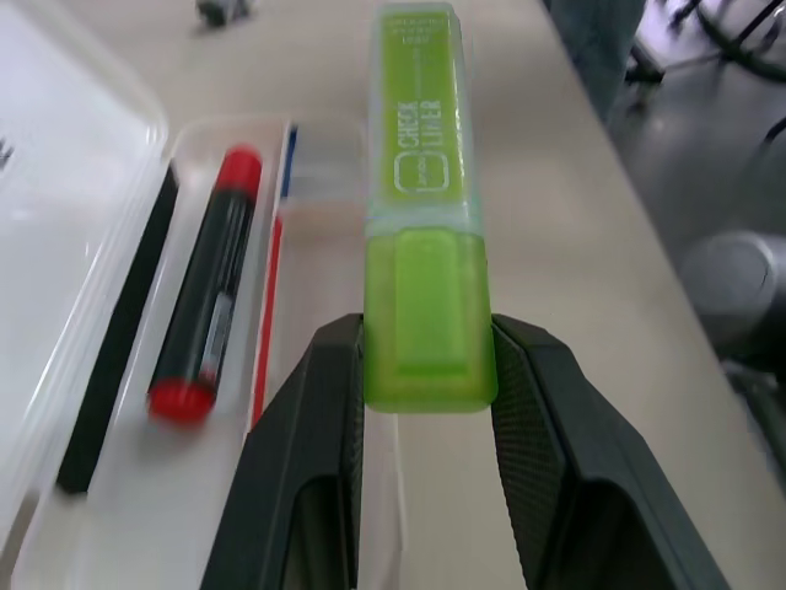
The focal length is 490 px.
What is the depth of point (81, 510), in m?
0.130
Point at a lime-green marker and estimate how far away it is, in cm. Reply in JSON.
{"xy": [424, 221], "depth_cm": 9.9}
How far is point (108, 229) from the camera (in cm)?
16.2
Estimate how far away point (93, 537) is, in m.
0.126
